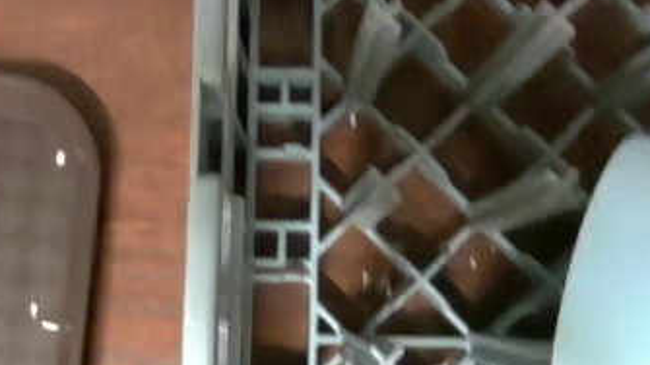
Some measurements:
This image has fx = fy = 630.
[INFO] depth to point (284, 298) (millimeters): 273
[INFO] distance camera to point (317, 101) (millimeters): 275
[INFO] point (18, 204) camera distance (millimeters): 272
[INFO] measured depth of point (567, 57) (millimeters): 290
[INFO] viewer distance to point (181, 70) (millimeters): 292
